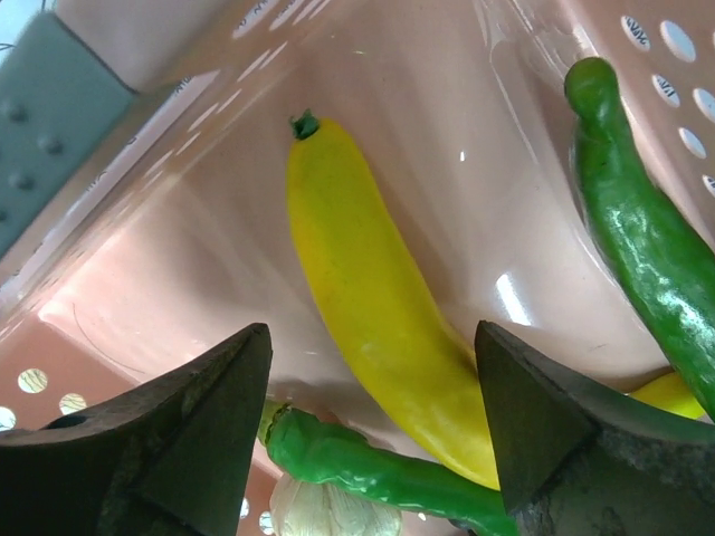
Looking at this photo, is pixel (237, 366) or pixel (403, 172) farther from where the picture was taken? pixel (403, 172)
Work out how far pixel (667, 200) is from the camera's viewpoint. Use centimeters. 12.3 cm
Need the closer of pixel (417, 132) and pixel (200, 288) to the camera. pixel (417, 132)
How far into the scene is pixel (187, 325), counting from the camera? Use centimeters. 17.1 cm
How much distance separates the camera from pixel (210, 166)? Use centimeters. 14.0 cm
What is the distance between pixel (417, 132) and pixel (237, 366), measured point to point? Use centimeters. 7.7 cm
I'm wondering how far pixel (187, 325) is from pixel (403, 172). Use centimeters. 9.3 cm
